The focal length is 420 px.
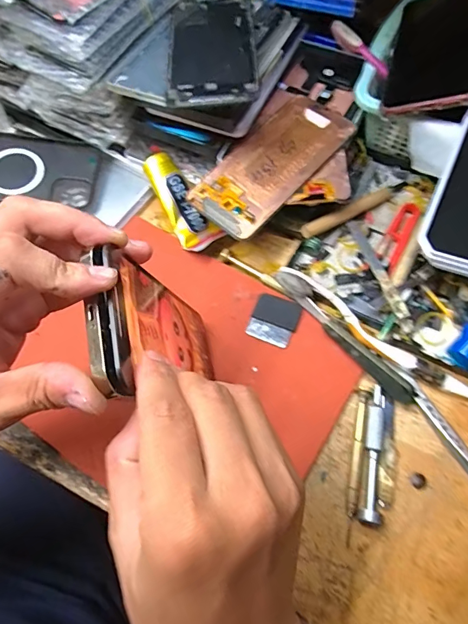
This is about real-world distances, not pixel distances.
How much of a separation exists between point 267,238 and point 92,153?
204mm

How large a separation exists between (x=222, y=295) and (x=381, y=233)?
158mm

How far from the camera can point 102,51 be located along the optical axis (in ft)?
1.165

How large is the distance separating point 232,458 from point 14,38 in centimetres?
41.1

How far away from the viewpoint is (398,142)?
403 millimetres

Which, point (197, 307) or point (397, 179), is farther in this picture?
point (397, 179)

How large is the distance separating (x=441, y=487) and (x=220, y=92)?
34.0 centimetres

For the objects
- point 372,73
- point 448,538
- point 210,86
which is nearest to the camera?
point 448,538

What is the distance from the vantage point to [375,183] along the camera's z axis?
0.419 metres

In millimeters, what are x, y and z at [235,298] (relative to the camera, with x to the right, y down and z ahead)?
(2, -12, 373)

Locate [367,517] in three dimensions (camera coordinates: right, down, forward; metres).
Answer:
(0.090, 0.138, 0.286)

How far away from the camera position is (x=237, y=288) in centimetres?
37.7

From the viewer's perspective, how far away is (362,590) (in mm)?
282

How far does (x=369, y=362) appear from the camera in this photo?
328mm

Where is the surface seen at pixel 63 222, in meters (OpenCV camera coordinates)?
(-0.083, -0.043, 0.206)

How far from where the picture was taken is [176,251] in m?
0.389

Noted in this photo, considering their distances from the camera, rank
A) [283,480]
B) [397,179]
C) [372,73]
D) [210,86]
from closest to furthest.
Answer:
[283,480], [210,86], [372,73], [397,179]

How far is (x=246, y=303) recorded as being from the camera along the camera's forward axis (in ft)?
1.219

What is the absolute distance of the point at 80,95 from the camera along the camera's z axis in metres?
0.373

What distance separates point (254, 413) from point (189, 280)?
20.0cm

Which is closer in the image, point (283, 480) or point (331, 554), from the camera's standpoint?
point (283, 480)

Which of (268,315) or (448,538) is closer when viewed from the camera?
(448,538)

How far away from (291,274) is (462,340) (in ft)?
0.456
